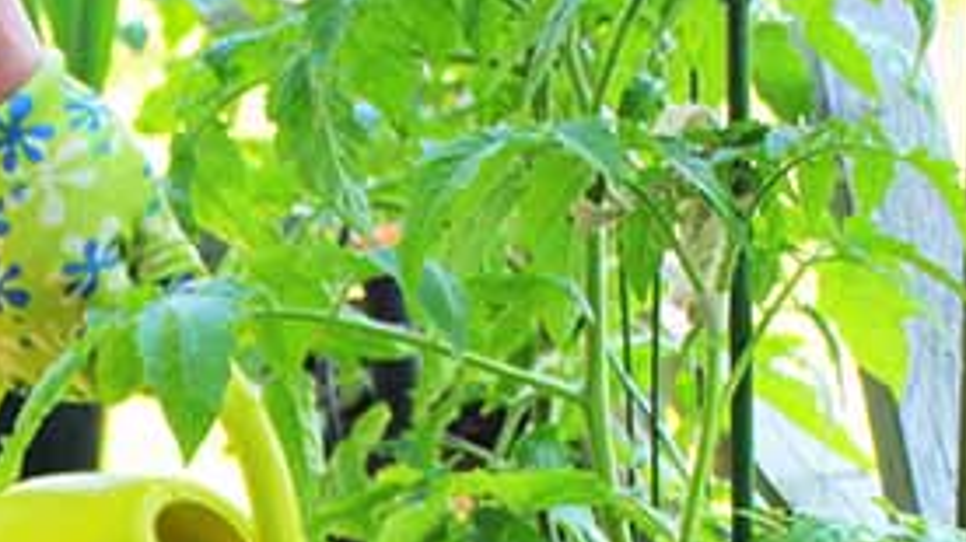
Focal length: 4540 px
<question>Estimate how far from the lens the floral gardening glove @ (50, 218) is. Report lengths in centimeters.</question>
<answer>220.1 centimeters</answer>
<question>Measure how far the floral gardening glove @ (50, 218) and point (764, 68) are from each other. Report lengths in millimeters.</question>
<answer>350 millimeters</answer>
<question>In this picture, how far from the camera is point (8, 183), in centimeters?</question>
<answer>220.6 centimeters</answer>
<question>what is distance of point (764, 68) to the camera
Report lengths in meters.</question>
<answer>2.174 meters</answer>
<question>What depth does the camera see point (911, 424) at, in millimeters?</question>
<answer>2422 millimeters</answer>
